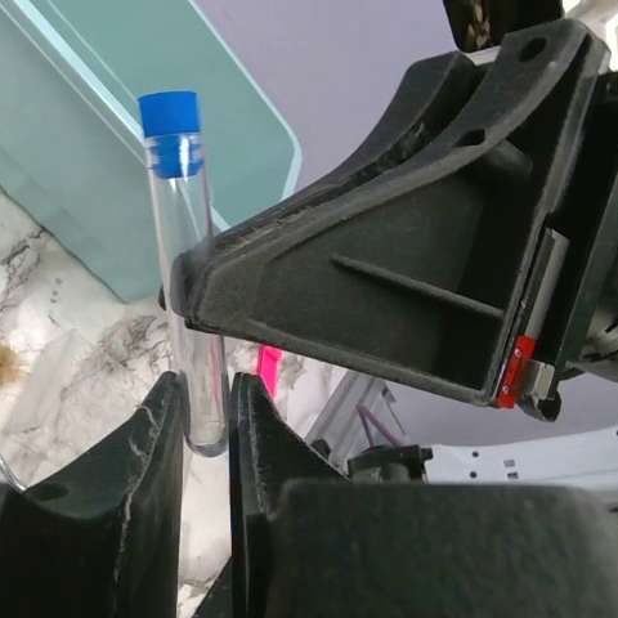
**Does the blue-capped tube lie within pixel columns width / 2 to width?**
no

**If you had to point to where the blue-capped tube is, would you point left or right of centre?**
left

